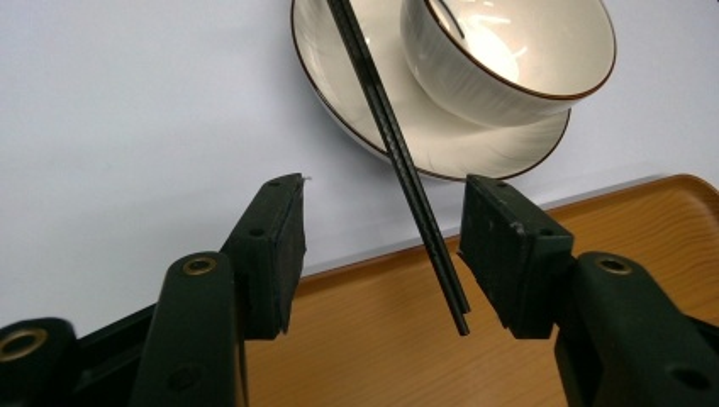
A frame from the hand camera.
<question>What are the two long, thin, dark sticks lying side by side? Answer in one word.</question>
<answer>Chopsticks</answer>
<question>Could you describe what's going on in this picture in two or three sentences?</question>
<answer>A pair of black chopsticks rests across a pale saucer with a dark rim, their tips reaching out over a wood-look tray. A matching cup or bowl sits on the saucer, and everything is on a white surface. Two black gripper fingers are open on either side of the chopsticks.</answer>
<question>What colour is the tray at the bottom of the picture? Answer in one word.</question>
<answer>Brown</answer>
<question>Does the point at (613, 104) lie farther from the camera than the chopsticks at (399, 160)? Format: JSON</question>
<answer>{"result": true}</answer>
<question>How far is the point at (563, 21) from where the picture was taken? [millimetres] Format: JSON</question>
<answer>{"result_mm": 209}</answer>
